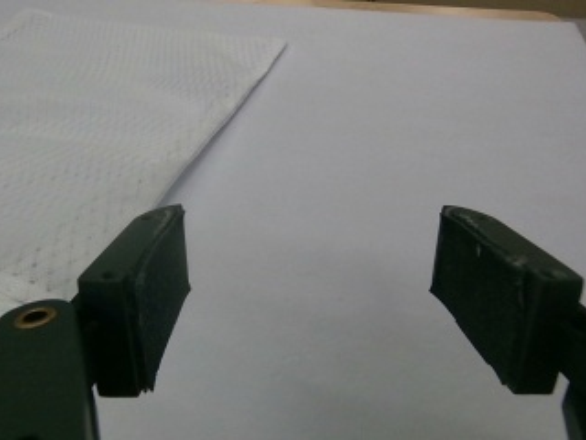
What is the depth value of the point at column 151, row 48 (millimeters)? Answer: 354 millimeters
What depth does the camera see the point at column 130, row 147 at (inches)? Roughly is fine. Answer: 10 inches
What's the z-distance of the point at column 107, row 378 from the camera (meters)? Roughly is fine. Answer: 0.07 meters
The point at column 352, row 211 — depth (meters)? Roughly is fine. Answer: 0.20 meters
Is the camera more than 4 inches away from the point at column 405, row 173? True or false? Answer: true
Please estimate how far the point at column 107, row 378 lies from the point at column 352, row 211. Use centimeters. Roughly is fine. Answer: 15 centimeters
